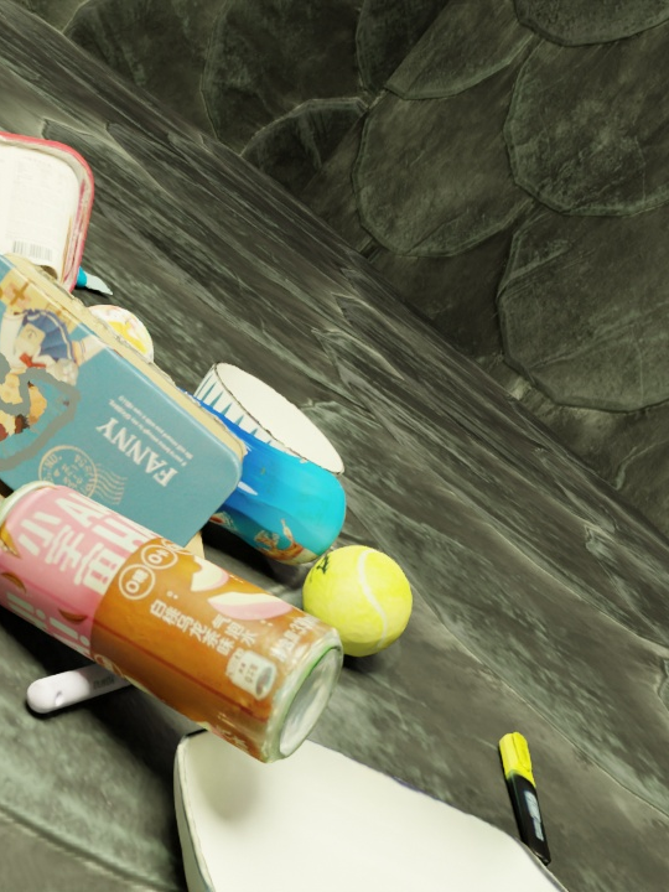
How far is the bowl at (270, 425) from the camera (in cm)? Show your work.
Edges: (205, 374), (345, 468)
Real size ≈ 11.8 cm
Size in pixels = √((345 − 205)² + (468 − 374)²) = 169 px
Focal length ≈ 1140 px
Distance from the camera = focal length × real size / size in pixels = 1140 × 11.8 / 169 = 79.6 cm
